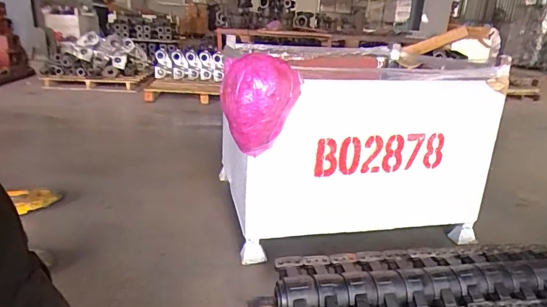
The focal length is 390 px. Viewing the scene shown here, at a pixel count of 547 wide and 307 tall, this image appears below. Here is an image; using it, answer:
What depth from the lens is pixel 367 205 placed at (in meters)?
1.55

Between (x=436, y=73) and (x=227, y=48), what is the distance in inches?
43.82

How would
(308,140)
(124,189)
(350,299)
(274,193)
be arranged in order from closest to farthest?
(350,299), (308,140), (274,193), (124,189)

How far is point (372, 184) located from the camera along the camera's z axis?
4.968ft

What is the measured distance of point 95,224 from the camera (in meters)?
1.69

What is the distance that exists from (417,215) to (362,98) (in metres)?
0.57

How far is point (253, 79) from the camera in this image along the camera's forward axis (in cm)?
106.4

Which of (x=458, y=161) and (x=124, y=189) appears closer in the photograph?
(x=458, y=161)

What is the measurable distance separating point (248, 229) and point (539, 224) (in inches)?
56.26

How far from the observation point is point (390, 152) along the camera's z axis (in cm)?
146.6

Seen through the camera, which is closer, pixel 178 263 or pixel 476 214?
pixel 178 263

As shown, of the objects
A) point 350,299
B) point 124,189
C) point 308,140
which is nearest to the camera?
point 350,299

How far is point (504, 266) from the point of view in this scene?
3.836 ft

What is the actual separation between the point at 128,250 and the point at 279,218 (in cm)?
63.7

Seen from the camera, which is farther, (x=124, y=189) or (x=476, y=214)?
(x=124, y=189)

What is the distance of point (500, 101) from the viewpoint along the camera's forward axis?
4.985 ft

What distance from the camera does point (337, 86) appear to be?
1355 mm

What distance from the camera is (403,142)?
1.47m

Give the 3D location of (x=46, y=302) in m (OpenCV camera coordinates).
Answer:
(-0.174, 0.114, 0.296)

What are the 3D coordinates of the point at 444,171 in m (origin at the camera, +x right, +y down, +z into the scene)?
(0.695, 0.075, 1.572)

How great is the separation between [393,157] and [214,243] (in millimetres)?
817

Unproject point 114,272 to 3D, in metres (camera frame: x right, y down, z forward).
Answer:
(-0.590, 0.441, 1.431)

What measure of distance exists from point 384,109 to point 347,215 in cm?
44.8
